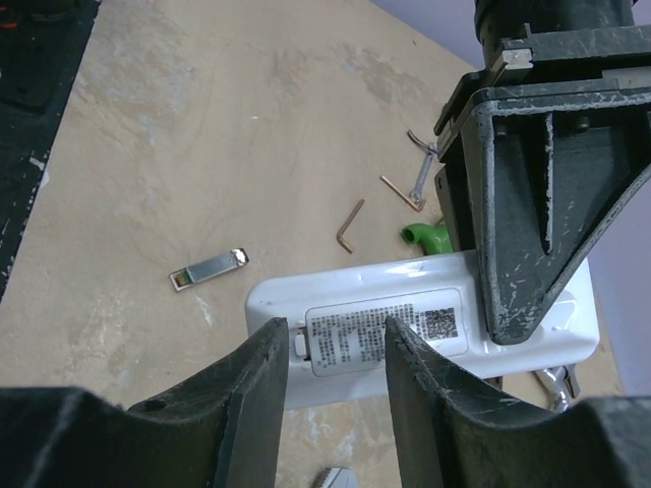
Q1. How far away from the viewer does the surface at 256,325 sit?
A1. 15.8 centimetres.

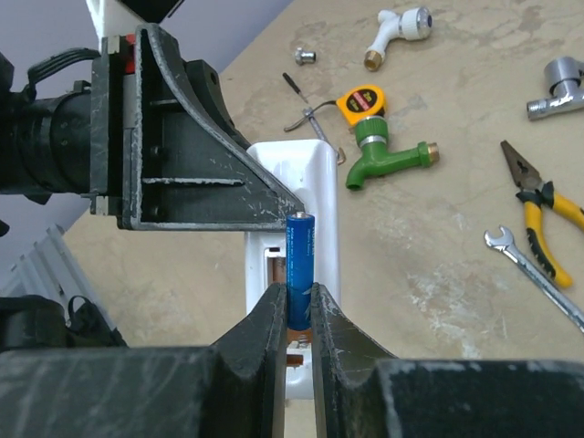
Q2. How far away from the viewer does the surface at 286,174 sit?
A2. 19.6 centimetres.

